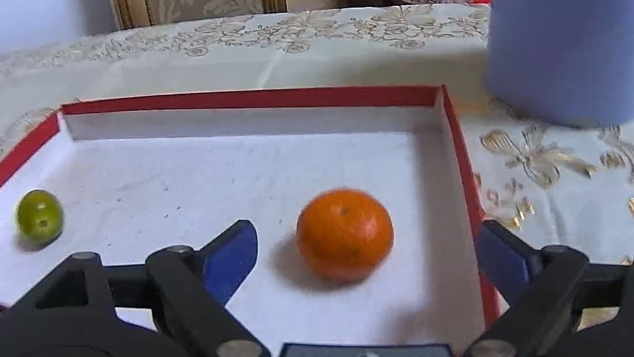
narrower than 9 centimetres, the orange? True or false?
true
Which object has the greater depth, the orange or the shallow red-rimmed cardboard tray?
the shallow red-rimmed cardboard tray
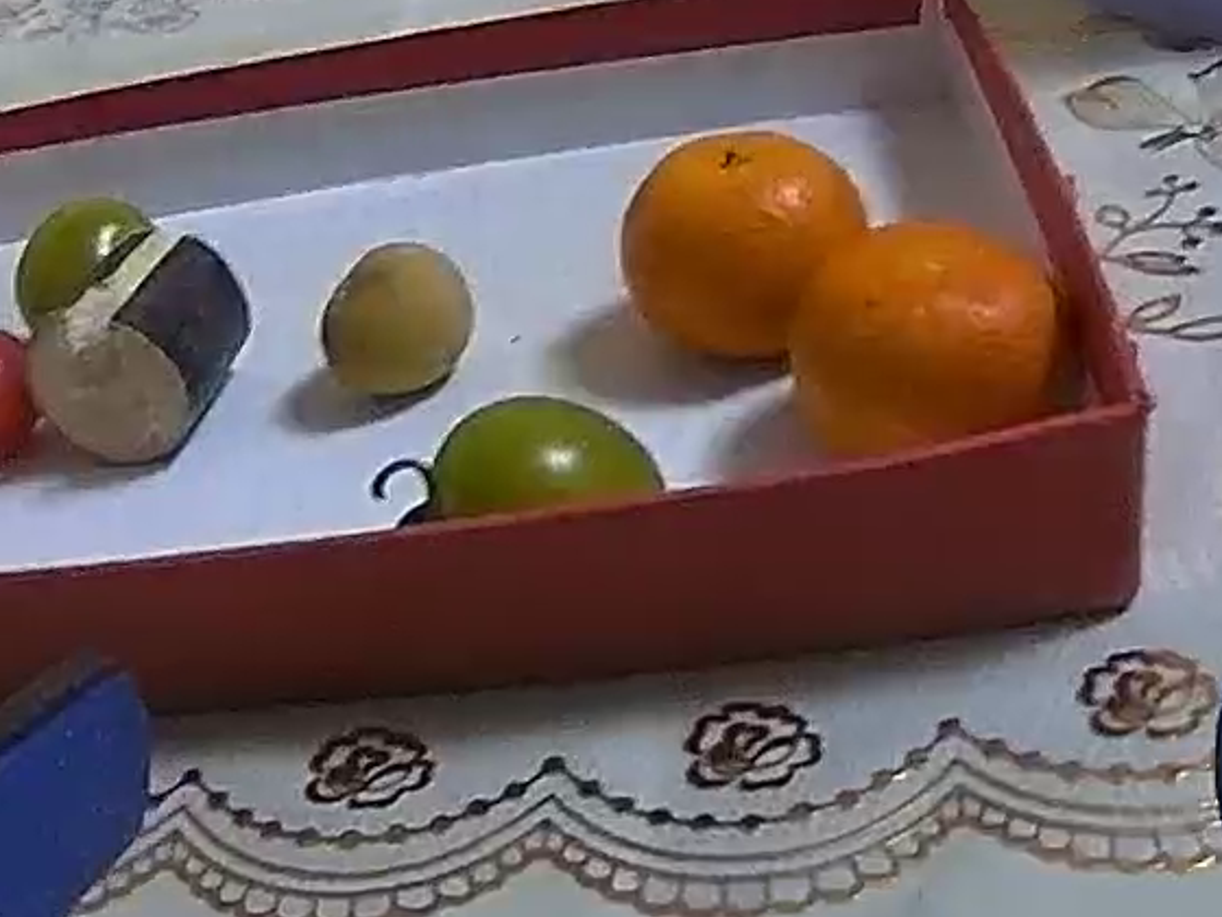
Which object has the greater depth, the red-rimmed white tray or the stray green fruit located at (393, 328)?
the stray green fruit
